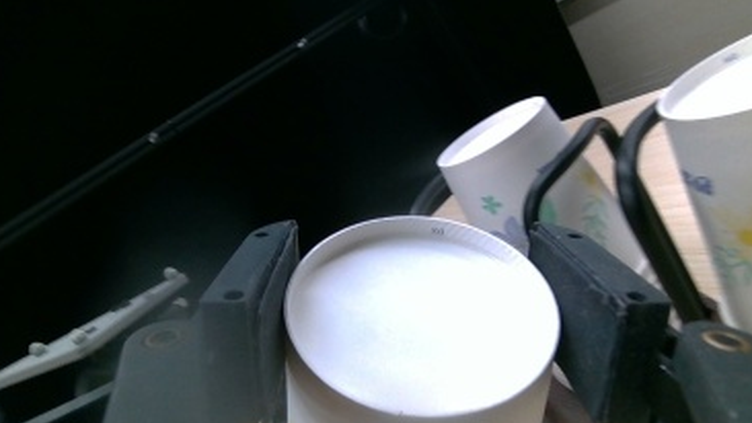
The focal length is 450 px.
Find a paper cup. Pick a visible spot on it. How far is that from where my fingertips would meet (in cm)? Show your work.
Where the fingertips would meet: at (408, 253), depth ≈ 11.2 cm
Paper cup: at (424, 313), depth ≈ 8.6 cm
Forward = object depth − fingertip depth = 8.6 − 11.2 = -2.6 cm
Right of the fingertips ≈ 0.1 cm
Down from the fingertips ≈ 1.0 cm
Total distance = √(forward² + right² + down²) = √((-2.6)² + 0.1² + 1.0²) = 2.8 cm
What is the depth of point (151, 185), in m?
1.113
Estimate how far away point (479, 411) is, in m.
0.068
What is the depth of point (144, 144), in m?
1.109
